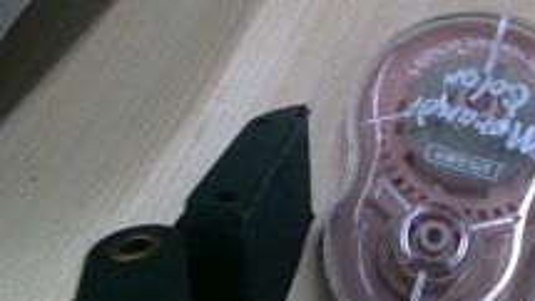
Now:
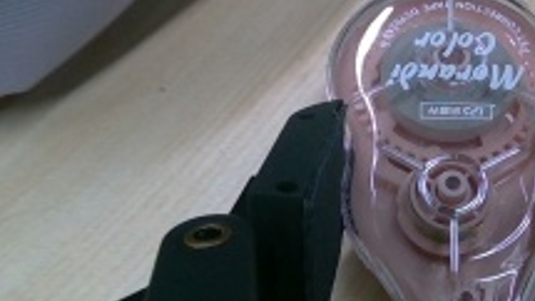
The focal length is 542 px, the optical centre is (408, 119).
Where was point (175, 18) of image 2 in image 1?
[35, 88]
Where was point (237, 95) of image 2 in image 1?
[126, 169]
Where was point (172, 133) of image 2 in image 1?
[57, 229]
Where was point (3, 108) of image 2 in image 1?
out of view
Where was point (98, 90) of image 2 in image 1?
out of view
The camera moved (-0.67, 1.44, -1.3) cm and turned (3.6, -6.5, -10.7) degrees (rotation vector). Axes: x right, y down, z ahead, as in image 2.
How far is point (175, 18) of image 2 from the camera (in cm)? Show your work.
Match in image 1: (35, 88)
Lens distortion: small
With the camera's turn undone = (35, 88) rotated by (-3.6, 6.5, 10.7) degrees = (129, 64)
Parallax in x = 129 - 175 = -46 px
Pixels from centre = 129 - 408 = -279 px
Depth = (focal length * move right - pixels from centre * move ahead) / parallax = (542 * (-0.67) - (-279) * (-1.3)) / (-46) = (-363.14 - 362.7) / (-46) = -725.84 / (-46) = 15.8 cm
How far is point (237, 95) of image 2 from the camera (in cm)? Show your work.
Match in image 1: (126, 169)
Lens distortion: small
With the camera's turn undone = (126, 169) rotated by (-3.6, 6.5, 10.7) degrees = (192, 155)
Parallax in y = 155 - 95 = 60 px
Pixels from centre = 155 - 119 = 36 px
Depth = (focal length * move down - pixels from centre * move ahead) / parallax = (542 * 1.44 - 36 * (-1.3)) / 60 = (780.48 - (-46.8)) / 60 = 827.28 / 60 = 13.8 cm
